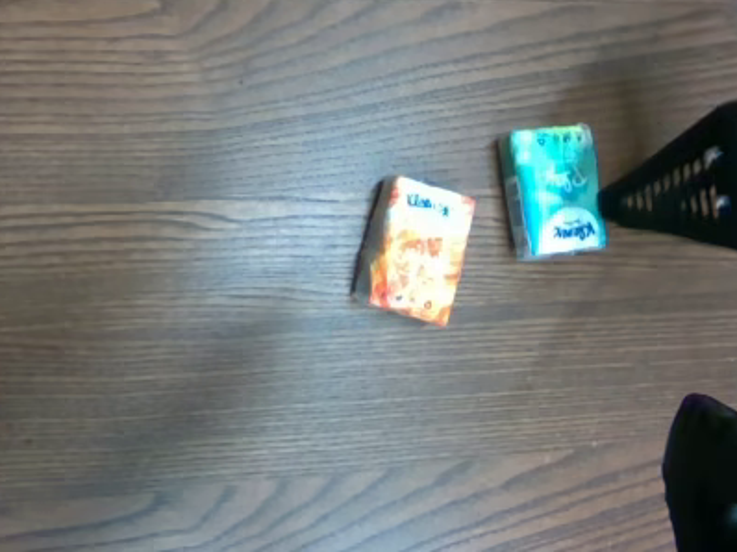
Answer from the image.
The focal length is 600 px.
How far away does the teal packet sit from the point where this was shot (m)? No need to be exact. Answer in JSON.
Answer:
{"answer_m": 0.35}
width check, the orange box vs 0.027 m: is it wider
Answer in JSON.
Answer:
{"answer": true}
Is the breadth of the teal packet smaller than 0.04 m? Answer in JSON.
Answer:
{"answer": false}
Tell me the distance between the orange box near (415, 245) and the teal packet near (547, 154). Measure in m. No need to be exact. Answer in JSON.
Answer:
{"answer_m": 0.09}
